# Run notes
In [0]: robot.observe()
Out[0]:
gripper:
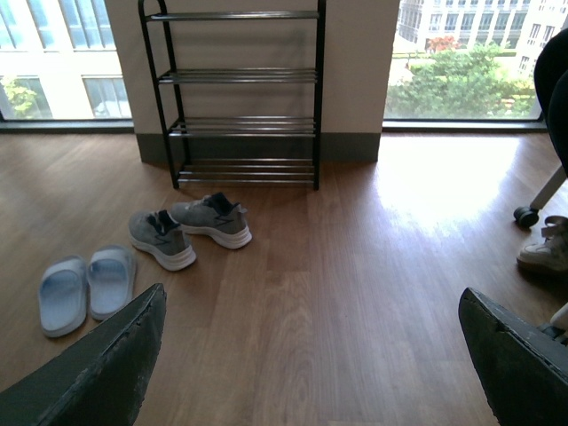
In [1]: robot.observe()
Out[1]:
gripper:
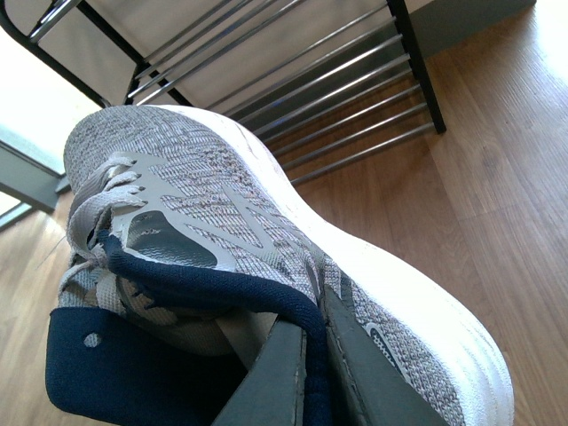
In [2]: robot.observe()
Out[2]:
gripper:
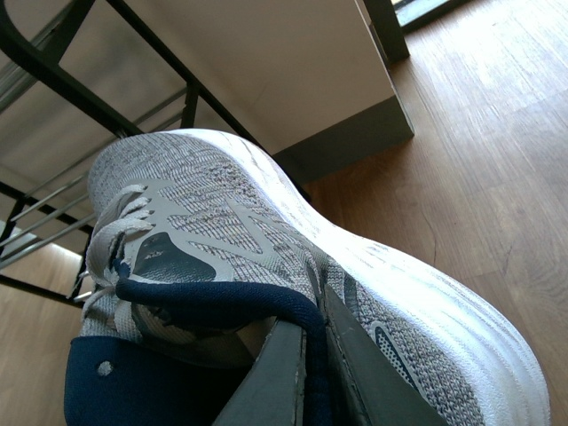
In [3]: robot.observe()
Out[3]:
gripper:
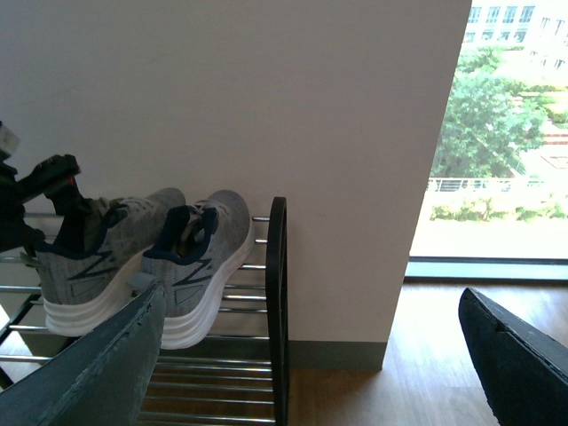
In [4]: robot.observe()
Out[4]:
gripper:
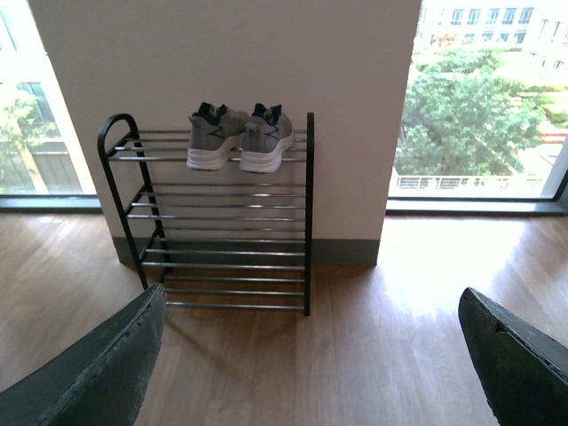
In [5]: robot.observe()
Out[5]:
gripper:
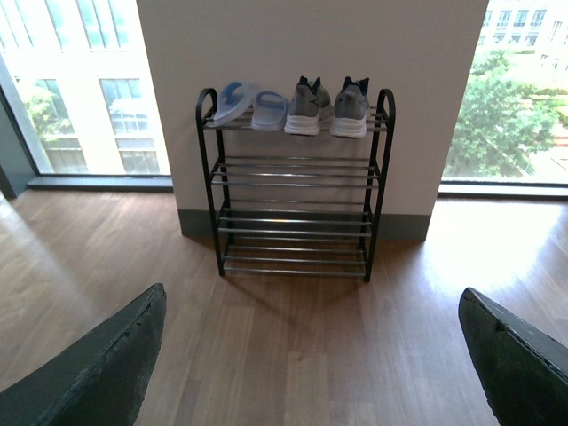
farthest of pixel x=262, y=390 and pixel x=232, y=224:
pixel x=232, y=224
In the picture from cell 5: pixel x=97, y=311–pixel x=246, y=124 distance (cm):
69.0
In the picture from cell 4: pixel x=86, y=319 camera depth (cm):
100.6
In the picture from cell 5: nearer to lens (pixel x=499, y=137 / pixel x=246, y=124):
pixel x=246, y=124
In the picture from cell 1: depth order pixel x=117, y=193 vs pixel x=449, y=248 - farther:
pixel x=449, y=248
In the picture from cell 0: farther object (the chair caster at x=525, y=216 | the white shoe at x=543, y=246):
chair caster
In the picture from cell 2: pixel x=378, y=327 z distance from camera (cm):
10.2
